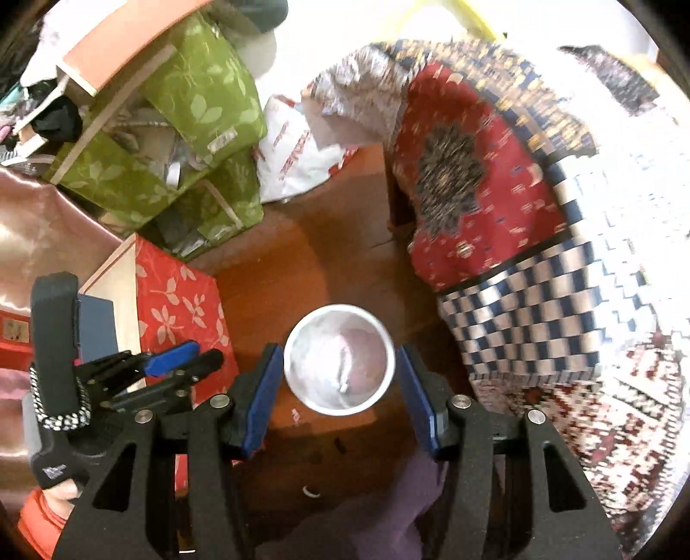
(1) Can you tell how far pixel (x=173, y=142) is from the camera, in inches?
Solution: 15.0 in
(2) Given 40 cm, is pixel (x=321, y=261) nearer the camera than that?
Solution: no
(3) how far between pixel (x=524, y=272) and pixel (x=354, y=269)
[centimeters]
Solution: 51.5 cm
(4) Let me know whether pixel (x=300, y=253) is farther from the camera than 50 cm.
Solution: yes
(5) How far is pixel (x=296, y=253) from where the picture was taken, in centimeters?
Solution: 72.6 cm
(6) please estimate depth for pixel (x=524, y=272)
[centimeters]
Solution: 17.1 cm
